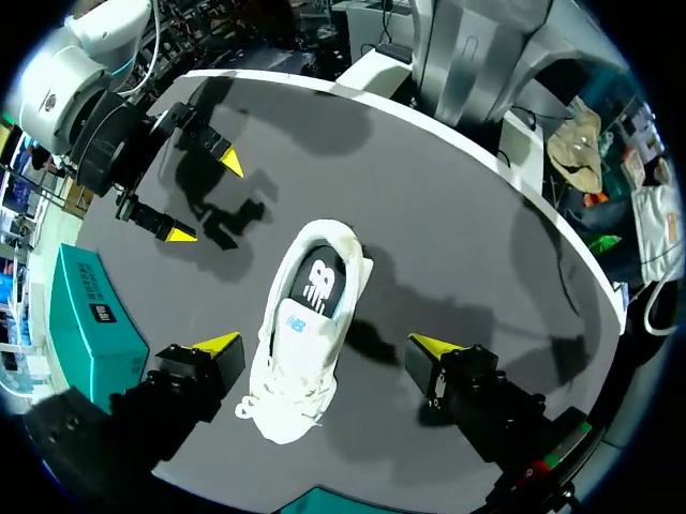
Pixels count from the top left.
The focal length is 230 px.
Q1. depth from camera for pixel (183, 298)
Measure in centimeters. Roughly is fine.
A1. Roughly 31 cm from the viewpoint.

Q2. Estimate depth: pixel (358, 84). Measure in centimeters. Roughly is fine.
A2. The depth is 63 cm.

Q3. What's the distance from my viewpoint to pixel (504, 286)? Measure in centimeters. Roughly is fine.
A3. 27 cm, roughly.

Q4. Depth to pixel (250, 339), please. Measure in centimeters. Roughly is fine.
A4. It's about 29 cm away.

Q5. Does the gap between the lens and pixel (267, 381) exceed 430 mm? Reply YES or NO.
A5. NO

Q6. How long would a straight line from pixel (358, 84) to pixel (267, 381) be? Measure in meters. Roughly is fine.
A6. About 0.87 m.

